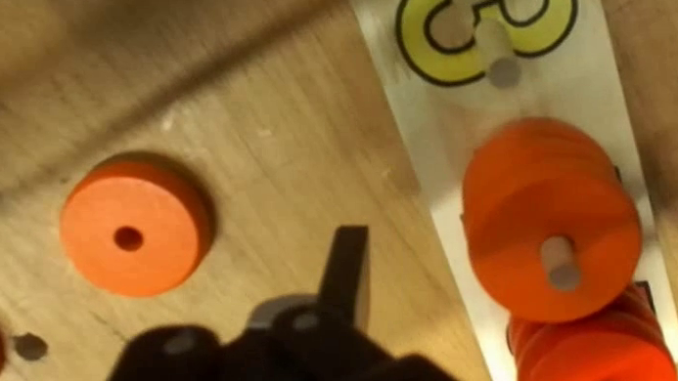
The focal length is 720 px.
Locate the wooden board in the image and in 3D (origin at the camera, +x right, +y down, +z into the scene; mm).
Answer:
(437, 127), at (25, -16, 177)

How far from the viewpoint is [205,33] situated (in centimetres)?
17.7

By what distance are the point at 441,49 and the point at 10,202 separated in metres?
0.12

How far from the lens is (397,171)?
0.19m

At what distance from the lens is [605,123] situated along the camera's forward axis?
172 mm

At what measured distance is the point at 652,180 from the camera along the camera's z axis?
0.596 ft

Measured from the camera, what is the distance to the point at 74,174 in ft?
0.65

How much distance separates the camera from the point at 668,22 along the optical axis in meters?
0.16

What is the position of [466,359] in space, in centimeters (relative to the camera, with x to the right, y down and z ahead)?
(3.8, 5.0, 21.1)

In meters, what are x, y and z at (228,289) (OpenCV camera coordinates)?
(-0.030, 0.028, 0.208)

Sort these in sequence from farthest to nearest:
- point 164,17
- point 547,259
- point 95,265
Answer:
point 95,265
point 164,17
point 547,259

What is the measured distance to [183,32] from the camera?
17.7 centimetres

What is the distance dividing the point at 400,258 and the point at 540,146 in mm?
57

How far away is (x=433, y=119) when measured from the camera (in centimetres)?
17.6

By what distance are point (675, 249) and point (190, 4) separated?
14.2cm

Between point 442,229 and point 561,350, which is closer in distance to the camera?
point 561,350

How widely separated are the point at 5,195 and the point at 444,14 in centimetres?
12.5
